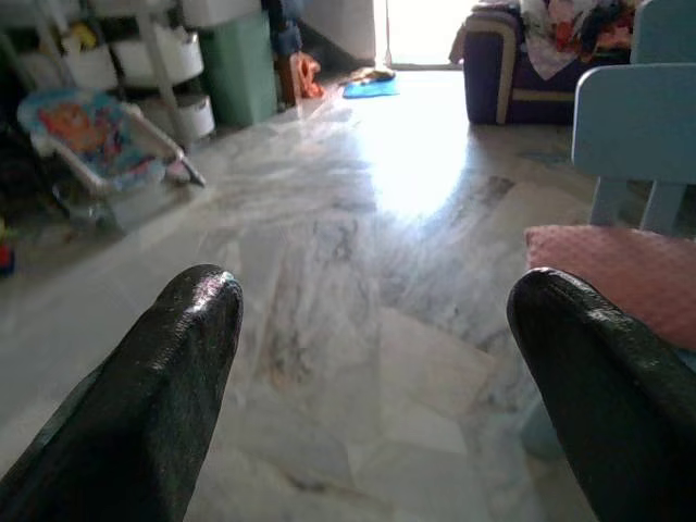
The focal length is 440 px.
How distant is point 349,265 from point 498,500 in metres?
0.781

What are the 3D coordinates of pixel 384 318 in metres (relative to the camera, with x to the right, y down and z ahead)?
(0.089, 0.162, 1.218)

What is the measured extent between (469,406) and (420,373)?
0.448 feet

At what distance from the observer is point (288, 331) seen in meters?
1.206

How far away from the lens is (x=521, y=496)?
83.0 centimetres

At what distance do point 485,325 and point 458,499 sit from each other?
46.0 centimetres

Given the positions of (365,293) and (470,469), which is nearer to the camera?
(470,469)

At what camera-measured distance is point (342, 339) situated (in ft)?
3.831

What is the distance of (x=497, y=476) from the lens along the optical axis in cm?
85.8

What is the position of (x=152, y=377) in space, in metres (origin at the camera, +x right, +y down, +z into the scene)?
(-0.029, 0.017, 0.065)

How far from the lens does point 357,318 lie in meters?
1.226

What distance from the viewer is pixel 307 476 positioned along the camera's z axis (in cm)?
88.5

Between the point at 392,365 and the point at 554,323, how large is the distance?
103.1 cm

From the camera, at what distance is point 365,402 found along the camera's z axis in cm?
100.6

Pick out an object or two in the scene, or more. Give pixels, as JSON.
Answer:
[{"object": "green bin", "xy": [240, 65]}, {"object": "baby bouncer", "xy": [92, 135]}]

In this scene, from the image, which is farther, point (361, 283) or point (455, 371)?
point (361, 283)

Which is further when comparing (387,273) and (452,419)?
(387,273)

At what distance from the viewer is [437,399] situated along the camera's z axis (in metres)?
0.998
